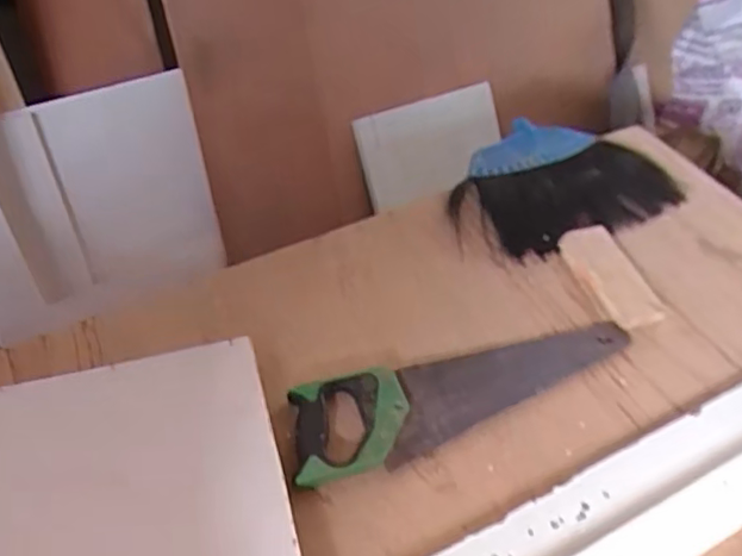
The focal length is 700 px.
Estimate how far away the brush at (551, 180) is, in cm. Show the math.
Edges: (458, 240), (662, 168)
Real span parallel to the image plane ≈ 31.6 cm
Span in pixels = √((662 - 458)² + (240 - 168)²) = 216 px
Distance = focal length × real span / span in pixels = 700 × 31.6 / 216 = 102.4 cm
